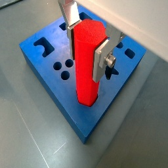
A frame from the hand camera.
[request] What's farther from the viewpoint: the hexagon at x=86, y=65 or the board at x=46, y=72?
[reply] board
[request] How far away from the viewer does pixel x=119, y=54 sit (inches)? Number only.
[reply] 9.7
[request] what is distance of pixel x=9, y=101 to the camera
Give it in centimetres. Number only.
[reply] 23.7
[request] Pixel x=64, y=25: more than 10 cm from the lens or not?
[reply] Yes
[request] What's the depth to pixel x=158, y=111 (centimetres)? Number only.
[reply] 19.1
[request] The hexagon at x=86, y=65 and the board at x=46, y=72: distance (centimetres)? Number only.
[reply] 10.9
